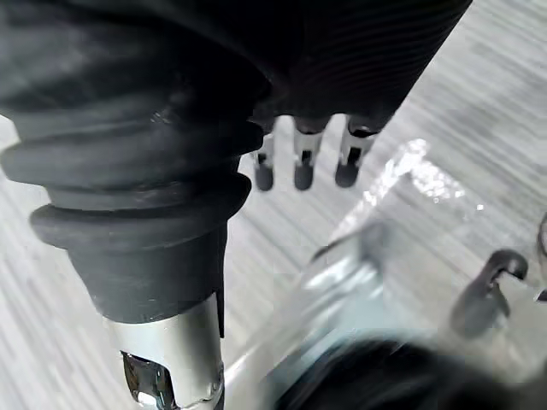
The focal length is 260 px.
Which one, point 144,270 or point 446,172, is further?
point 446,172

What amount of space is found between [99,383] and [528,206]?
3.921ft

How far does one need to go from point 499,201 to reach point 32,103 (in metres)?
0.675

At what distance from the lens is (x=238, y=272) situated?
2.170ft

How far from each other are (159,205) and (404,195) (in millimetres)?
582

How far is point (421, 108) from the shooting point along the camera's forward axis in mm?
545

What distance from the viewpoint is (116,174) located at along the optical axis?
0.057 m

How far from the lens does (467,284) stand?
20.04 inches

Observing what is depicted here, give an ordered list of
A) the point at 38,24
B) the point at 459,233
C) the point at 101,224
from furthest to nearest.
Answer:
the point at 459,233
the point at 101,224
the point at 38,24

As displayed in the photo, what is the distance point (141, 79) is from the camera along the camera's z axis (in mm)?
49

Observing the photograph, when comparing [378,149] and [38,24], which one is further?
[378,149]

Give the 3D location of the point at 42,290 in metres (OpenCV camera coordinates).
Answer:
(-0.773, 0.261, 0.891)

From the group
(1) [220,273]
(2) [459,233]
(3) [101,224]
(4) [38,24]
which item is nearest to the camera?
(4) [38,24]

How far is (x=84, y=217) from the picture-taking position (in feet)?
0.203

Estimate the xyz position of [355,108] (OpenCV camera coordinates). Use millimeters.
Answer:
(33, -40, 98)

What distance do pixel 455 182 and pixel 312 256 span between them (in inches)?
12.94

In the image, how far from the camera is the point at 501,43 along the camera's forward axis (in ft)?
1.665

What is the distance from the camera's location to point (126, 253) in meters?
0.068

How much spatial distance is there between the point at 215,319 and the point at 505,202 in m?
0.631

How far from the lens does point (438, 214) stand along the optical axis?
20.83 inches

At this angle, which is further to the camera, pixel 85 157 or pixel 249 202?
pixel 249 202

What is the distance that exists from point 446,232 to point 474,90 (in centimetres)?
29.3

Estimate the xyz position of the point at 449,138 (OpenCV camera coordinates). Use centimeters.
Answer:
(37.3, -15.7, 52.9)
